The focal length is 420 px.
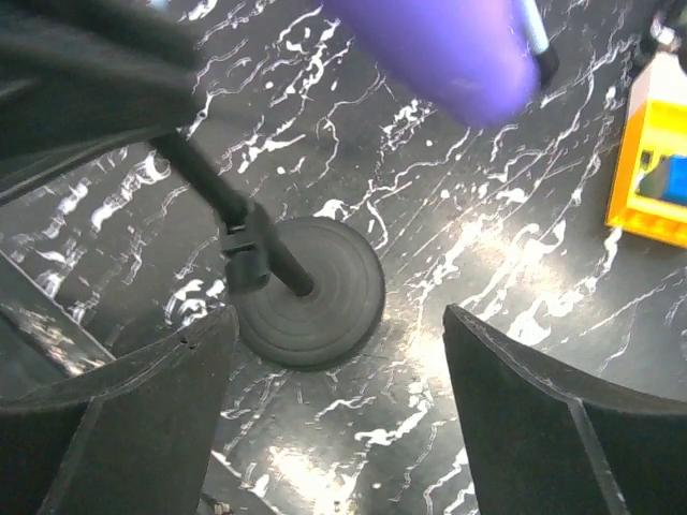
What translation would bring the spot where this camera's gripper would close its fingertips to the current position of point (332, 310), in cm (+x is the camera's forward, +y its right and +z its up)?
(16.4, -0.7, -1.6)

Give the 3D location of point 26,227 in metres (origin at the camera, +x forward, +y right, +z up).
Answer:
(0.355, -0.271, 0.029)

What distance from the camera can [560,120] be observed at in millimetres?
350

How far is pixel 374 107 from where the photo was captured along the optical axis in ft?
1.21

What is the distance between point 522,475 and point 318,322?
0.23m

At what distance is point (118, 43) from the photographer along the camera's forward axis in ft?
0.34

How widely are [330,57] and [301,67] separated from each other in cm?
2.8

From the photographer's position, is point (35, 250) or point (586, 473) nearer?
point (586, 473)

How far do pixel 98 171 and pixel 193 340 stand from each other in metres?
0.33

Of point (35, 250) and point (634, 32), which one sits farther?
point (634, 32)

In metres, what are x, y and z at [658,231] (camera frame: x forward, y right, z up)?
(0.304, 0.230, 0.022)

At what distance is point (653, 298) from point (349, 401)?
0.23 metres

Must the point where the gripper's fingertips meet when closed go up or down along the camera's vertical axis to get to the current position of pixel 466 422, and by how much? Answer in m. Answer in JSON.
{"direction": "down", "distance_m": 0.027}

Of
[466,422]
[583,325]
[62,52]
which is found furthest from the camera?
[583,325]

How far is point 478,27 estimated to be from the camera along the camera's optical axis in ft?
0.27

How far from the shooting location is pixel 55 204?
360 mm

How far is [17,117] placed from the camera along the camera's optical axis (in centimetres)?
9.7

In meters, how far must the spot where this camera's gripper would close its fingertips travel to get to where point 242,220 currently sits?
0.06

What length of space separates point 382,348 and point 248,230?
16.1cm

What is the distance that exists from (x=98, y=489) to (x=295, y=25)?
16.88 inches

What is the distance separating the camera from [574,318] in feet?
0.98

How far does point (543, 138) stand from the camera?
1.136 feet

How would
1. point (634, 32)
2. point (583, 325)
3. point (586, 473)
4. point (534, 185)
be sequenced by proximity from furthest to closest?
1. point (634, 32)
2. point (534, 185)
3. point (583, 325)
4. point (586, 473)

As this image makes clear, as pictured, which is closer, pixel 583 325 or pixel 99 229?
pixel 583 325

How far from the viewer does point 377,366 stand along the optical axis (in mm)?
298

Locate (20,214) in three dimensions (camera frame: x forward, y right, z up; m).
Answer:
(0.359, -0.279, 0.041)

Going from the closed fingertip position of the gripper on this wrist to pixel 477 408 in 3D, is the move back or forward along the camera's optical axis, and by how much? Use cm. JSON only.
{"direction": "back", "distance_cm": 3.7}
